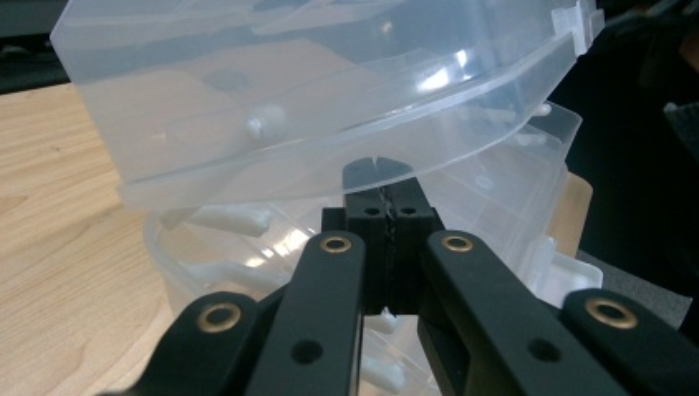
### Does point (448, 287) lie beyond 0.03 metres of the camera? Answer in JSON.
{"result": true}

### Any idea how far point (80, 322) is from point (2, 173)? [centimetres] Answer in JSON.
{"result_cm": 18.4}

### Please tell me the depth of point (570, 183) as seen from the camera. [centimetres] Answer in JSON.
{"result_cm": 52.7}

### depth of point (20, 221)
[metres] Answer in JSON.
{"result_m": 0.286}

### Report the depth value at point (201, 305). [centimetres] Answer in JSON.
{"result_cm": 6.2}

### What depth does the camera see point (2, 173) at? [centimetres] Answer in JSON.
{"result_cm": 31.8}

